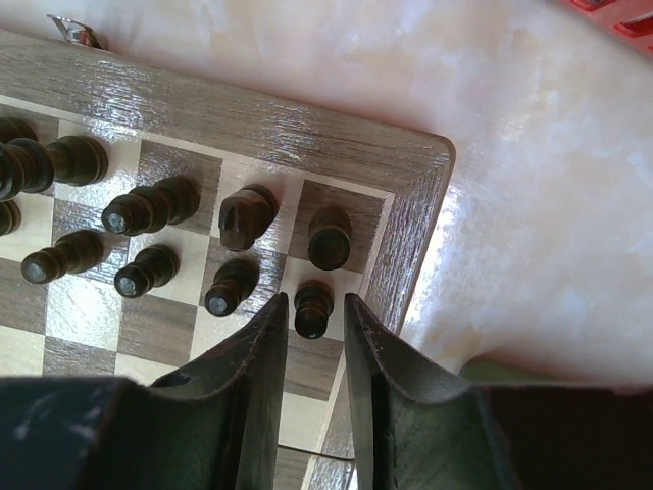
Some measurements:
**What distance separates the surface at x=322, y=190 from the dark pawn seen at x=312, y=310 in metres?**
0.044

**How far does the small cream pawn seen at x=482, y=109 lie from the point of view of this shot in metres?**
no small cream pawn in view

